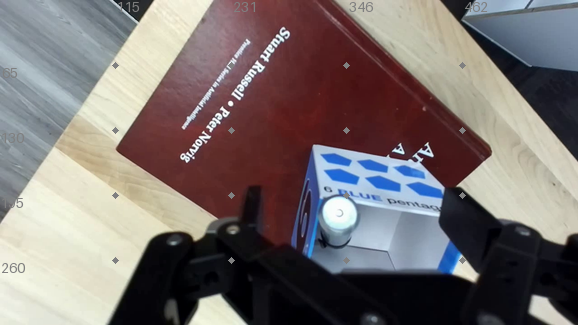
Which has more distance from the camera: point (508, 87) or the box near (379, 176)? point (508, 87)
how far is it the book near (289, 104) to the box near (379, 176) about 3.5 in
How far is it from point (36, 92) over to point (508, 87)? about 55.3 in
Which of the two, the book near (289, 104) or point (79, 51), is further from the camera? point (79, 51)
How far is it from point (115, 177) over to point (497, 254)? about 12.6 in
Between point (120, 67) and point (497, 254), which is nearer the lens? point (497, 254)
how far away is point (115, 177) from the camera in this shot about 12.6 in
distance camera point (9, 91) about 45.8 in
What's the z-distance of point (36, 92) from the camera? about 45.9 in
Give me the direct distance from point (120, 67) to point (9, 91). about 48.3 in
